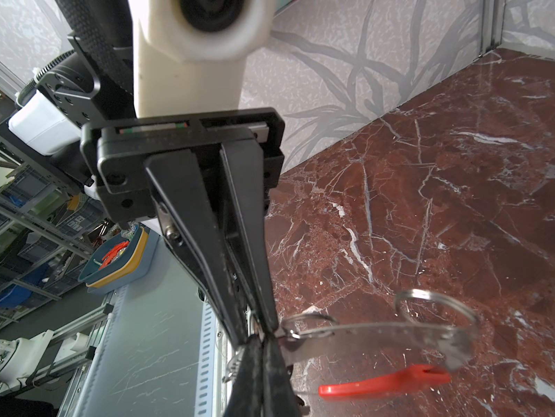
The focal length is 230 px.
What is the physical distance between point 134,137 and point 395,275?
0.403 metres

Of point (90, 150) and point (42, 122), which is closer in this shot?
point (90, 150)

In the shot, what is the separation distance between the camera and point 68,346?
69.3 cm

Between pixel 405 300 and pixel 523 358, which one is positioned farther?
pixel 405 300

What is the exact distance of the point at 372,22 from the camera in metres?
0.575

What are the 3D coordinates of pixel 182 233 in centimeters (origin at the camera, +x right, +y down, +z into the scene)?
(-3.9, 1.0, 9.3)

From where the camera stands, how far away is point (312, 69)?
616mm

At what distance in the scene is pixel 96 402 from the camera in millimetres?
509

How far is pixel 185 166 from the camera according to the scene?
98 millimetres

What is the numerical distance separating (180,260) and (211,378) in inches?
15.75

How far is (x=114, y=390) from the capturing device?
50.6 cm

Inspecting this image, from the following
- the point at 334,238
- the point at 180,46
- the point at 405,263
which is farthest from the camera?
the point at 334,238

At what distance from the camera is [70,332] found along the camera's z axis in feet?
2.330

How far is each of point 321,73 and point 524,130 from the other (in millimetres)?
414

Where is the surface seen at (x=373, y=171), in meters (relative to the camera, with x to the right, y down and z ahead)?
(0.210, -0.076, 0.540)

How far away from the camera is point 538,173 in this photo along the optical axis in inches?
15.14

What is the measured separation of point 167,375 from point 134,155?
533mm

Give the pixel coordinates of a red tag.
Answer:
(384, 383)
